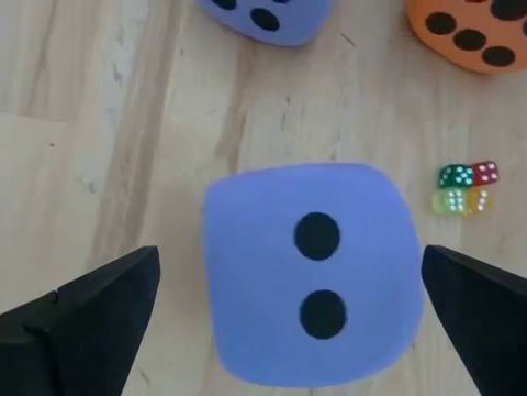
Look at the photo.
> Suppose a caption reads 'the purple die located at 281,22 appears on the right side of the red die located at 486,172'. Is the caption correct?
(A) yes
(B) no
(B)
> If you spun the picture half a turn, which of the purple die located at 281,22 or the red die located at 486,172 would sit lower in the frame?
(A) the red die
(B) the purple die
(B)
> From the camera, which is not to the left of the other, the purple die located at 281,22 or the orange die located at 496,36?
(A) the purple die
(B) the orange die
(B)
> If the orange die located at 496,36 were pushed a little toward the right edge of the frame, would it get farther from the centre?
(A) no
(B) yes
(B)
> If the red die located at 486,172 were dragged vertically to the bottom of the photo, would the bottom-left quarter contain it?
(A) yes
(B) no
(B)
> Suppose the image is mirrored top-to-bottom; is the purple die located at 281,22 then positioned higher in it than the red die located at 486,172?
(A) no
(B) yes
(A)
